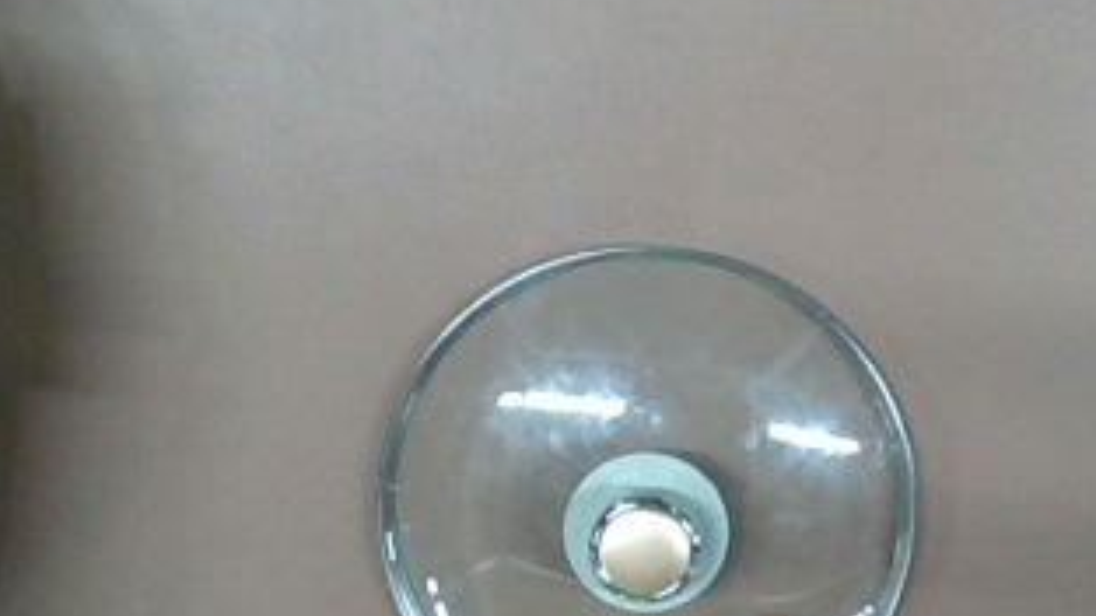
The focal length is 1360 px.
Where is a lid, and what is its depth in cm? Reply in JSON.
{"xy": [649, 512], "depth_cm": 55.6}
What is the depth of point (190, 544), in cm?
61.8
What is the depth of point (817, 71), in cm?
58.3
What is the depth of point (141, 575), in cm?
62.0
